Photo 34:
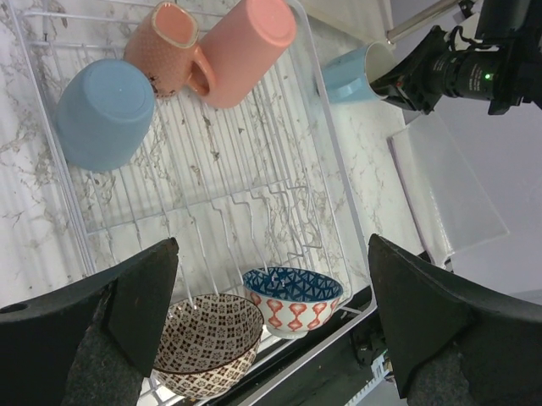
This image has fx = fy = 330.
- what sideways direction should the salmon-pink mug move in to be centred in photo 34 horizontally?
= right
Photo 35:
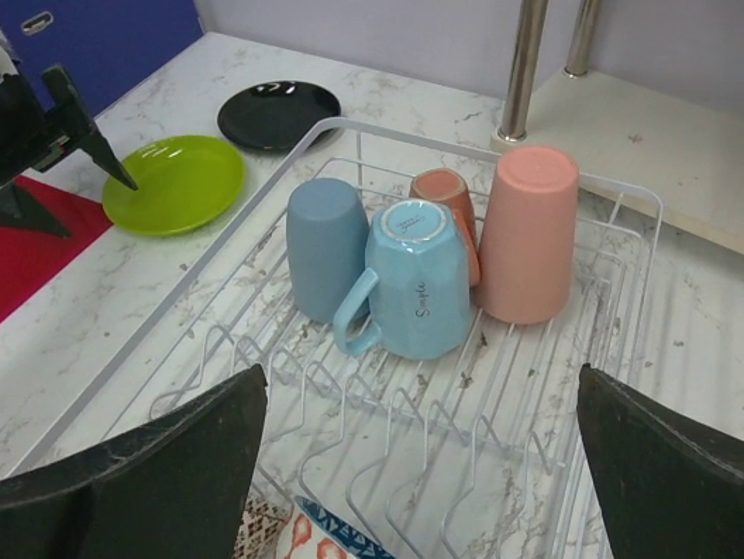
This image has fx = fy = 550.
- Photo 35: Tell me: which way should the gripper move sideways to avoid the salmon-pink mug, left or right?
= left
